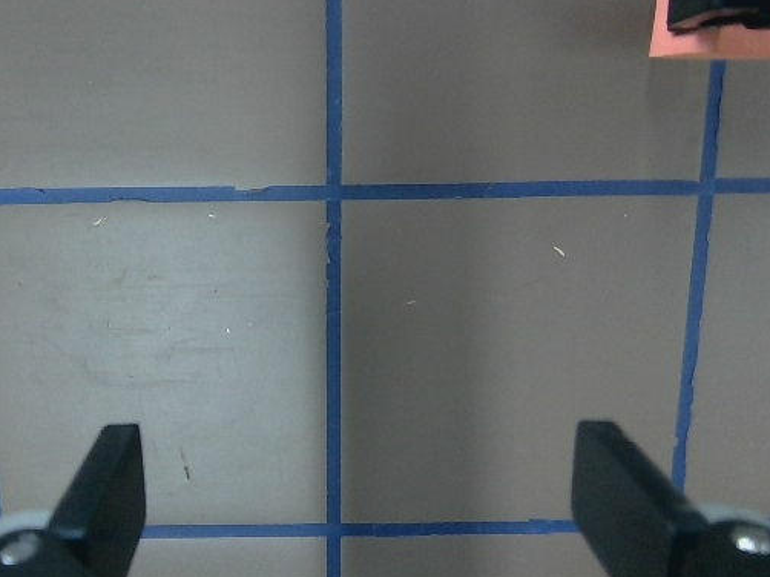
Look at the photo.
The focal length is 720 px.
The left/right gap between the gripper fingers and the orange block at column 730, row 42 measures 193 mm right.
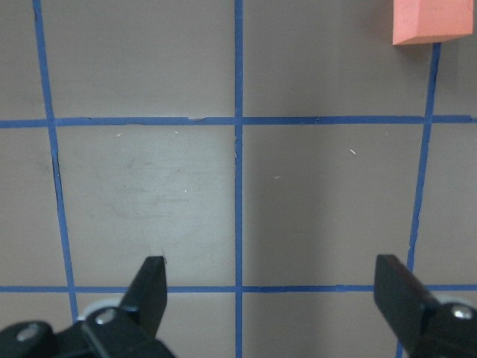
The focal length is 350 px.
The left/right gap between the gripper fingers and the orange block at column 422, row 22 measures 168 mm right.
